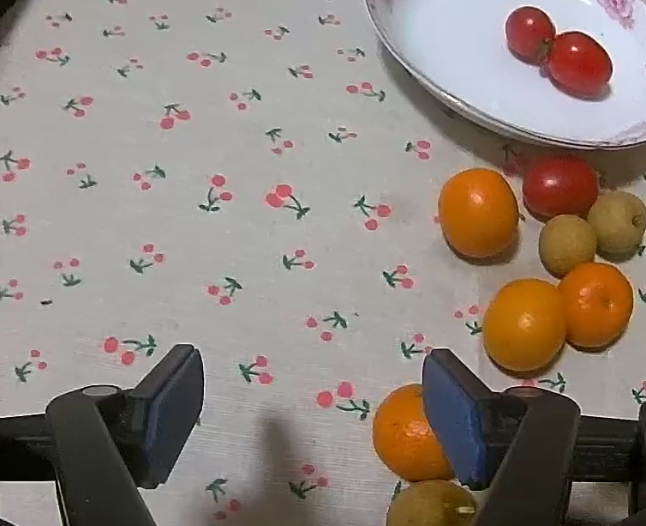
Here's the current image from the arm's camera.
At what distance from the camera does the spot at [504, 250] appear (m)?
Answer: Maybe 0.271 m.
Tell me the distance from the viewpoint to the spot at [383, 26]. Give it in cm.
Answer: It's about 29.9 cm away.
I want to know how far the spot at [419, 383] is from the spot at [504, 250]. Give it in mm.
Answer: ~74 mm
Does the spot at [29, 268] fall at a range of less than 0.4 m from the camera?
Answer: yes
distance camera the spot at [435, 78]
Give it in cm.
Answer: Estimated at 30.8 cm.
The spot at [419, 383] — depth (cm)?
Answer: It's roughly 23.7 cm from the lens.
